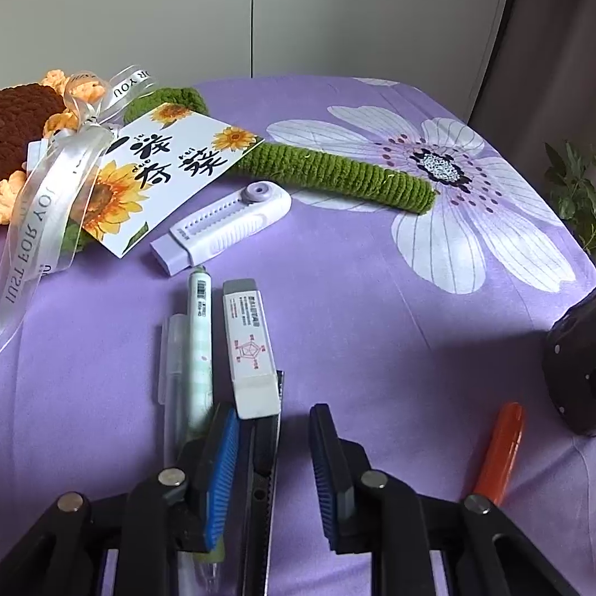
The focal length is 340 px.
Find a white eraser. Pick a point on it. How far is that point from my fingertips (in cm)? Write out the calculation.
Where the fingertips would meet: pixel (279, 416), depth ~ 13.1 cm
White eraser: pixel (249, 347), depth ~ 12.7 cm
Ahead = object depth - fingertip depth = 12.7 - 13.1 = -0.4 cm
Right of the fingertips ~ -1.1 cm
Down from the fingertips ~ -2.7 cm
Straight-line distance = sqrt(ahead**2 + right**2 + down**2) = sqrt((-0.4)**2 + (-1.1)**2 + (-2.7)**2) = 2.9 cm
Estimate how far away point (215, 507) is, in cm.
7.2
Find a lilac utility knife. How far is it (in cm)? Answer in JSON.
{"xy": [222, 225], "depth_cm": 15.9}
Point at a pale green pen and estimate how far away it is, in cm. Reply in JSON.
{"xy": [200, 347], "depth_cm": 12.8}
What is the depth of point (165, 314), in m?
0.150
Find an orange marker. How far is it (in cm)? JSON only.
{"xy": [500, 454], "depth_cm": 11.1}
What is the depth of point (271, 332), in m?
0.147
